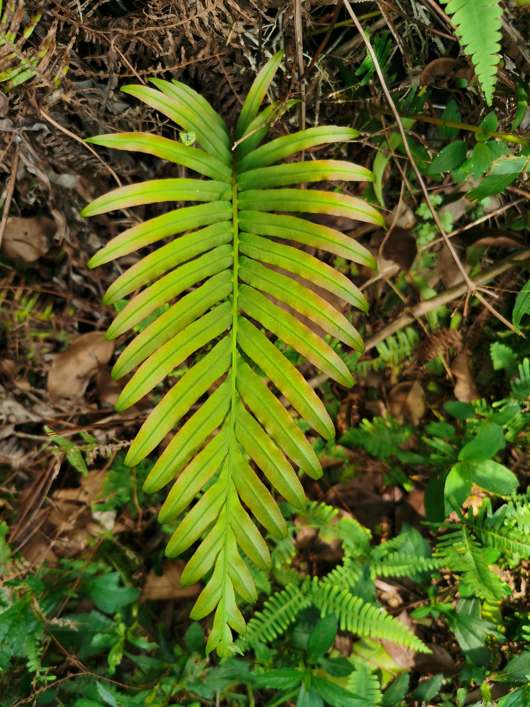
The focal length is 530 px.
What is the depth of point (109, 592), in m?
0.369
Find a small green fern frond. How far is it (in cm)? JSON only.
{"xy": [363, 617], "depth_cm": 34.9}
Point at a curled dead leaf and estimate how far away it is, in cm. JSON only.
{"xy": [78, 365], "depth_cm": 41.2}
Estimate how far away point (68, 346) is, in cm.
41.5
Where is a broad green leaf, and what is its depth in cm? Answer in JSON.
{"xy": [160, 194], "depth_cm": 29.6}
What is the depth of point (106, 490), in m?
0.402
